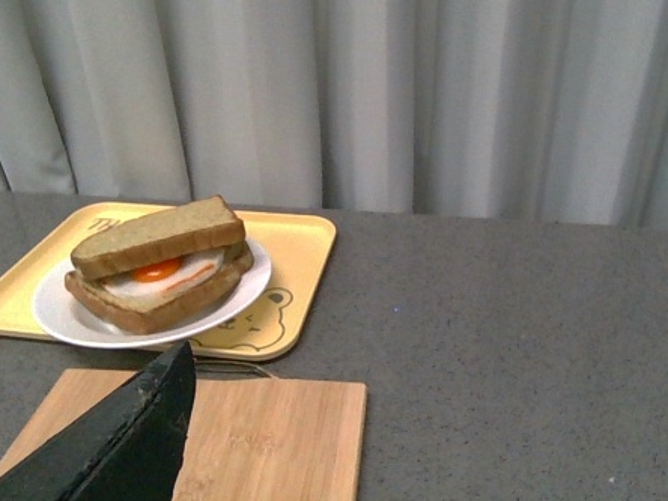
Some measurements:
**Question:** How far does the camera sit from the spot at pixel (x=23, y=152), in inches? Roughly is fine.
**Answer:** The spot at pixel (x=23, y=152) sits about 29 in away.

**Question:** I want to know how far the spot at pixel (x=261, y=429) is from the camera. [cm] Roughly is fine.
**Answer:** Estimated at 43 cm.

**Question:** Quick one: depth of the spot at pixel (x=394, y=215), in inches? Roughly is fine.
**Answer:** 28 in or so.

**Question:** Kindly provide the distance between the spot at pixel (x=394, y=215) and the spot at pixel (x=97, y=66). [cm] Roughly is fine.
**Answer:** About 37 cm apart.

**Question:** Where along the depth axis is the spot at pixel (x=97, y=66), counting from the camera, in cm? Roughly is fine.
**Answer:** Looks like 65 cm.

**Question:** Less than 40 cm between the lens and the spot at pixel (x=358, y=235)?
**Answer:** nope

